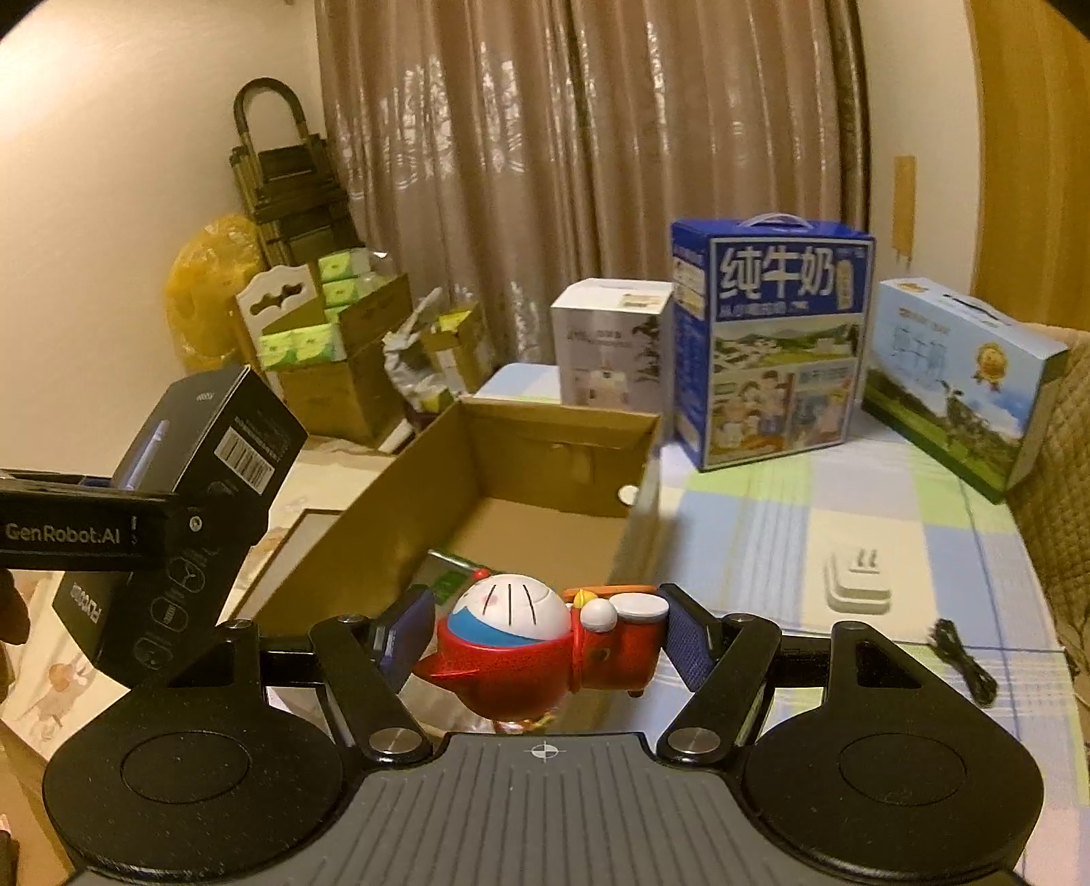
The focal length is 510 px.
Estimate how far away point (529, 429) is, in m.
0.499
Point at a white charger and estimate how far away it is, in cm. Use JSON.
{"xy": [855, 580], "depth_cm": 38.1}
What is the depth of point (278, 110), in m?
1.337
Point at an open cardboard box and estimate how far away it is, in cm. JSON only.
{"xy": [382, 525], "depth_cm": 41.6}
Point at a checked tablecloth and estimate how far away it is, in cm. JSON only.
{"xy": [770, 539], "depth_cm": 47.6}
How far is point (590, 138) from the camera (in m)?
1.228
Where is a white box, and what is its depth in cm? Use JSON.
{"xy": [610, 348], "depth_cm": 57.0}
